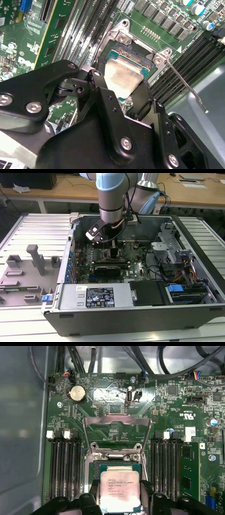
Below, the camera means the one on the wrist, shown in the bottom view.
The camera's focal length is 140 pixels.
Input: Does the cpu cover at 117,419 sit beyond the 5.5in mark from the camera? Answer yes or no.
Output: Yes
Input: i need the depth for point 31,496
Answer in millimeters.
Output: About 155mm
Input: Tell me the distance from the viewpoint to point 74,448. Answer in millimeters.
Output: About 175mm
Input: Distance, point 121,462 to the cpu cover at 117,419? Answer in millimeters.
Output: About 54mm
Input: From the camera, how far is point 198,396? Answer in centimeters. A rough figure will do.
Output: About 18cm
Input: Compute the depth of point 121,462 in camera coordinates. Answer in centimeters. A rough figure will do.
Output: About 17cm
